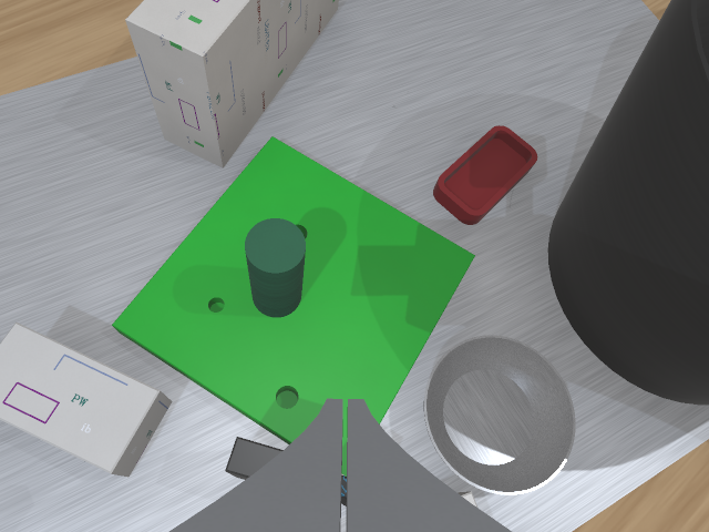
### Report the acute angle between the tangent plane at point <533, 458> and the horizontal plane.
43 deg.

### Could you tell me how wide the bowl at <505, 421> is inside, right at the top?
8 cm.

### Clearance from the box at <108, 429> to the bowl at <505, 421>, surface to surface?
13 cm.

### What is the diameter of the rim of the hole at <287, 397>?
1 cm.

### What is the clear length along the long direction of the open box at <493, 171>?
6 cm.

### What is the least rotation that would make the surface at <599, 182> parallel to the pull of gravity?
9 deg.

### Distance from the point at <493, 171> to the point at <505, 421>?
16 cm.

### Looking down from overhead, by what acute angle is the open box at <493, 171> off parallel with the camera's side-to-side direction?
46 deg.

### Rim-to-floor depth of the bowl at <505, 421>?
2 cm.

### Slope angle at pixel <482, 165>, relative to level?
0 deg.

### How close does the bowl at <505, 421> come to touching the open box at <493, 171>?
8 cm.

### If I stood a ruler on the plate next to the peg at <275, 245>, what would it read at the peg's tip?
6 cm.

